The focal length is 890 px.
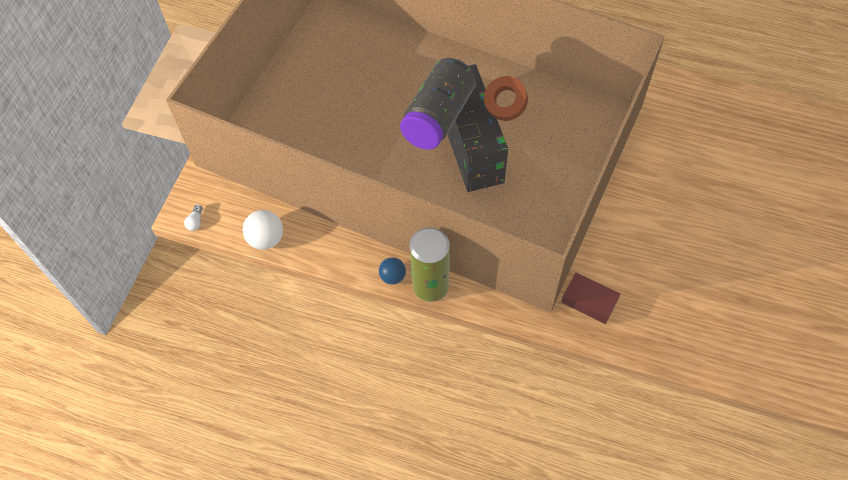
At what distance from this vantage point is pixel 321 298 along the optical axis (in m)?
2.018

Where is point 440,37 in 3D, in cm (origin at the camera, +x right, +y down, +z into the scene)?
(2.8, -34.4, 151.7)

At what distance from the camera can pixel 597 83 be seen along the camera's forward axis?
4.727 ft

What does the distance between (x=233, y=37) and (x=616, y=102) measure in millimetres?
613

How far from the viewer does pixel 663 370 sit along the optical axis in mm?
1235

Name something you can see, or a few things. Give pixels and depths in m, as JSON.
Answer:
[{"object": "can", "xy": [430, 264], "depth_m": 1.179}]

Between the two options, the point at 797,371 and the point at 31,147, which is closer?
the point at 797,371

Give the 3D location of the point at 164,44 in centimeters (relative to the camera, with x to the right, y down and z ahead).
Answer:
(-54.8, -41.3, 188.7)

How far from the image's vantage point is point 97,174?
1.773m

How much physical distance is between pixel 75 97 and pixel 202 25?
2.744 feet

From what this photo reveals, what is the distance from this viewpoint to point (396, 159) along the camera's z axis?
1.403 metres

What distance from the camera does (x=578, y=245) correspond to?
1.279 meters

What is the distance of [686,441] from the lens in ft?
6.066

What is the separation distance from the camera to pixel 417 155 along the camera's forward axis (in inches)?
55.35

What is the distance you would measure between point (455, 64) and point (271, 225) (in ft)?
1.157

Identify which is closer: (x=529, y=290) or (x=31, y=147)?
(x=529, y=290)

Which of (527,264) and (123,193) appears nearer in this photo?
(527,264)

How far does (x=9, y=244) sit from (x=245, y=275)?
0.572 m
